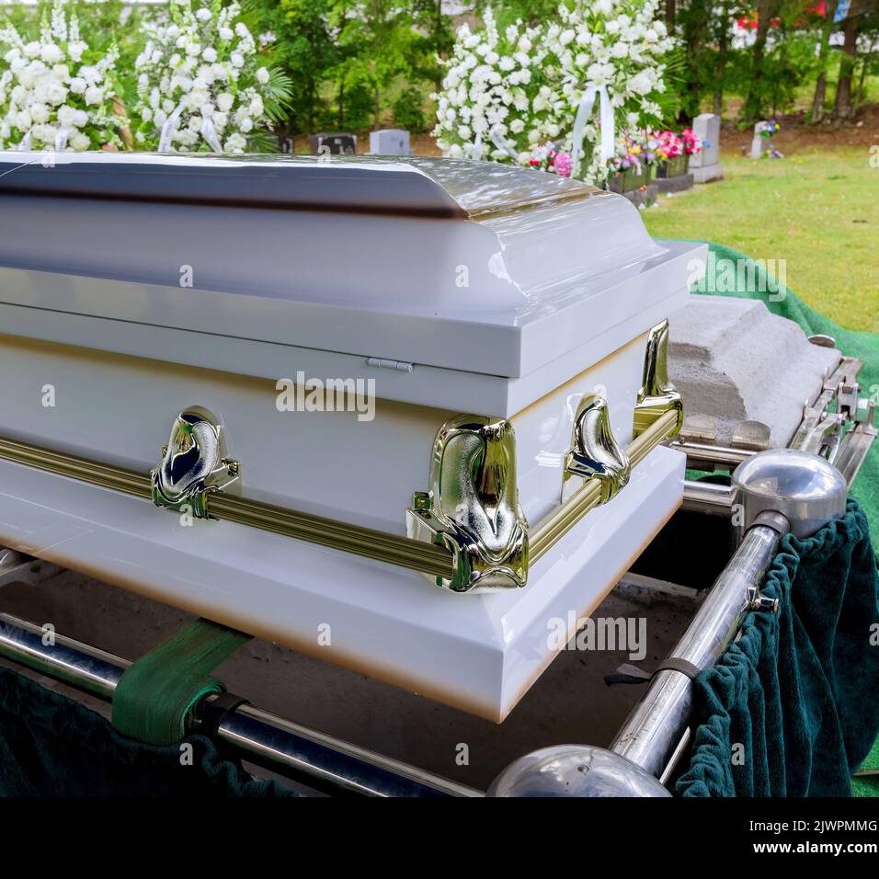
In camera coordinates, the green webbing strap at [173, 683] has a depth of 1.9 meters.
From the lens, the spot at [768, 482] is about 2.4 meters away.
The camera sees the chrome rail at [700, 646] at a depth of 2.0 meters.
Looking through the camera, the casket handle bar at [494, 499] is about 1.8 meters away.
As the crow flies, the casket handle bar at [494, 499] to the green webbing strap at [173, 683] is 0.5 meters.
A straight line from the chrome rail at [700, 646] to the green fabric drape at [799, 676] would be 0.5 meters long.
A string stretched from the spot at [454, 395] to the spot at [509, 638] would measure 0.3 meters.
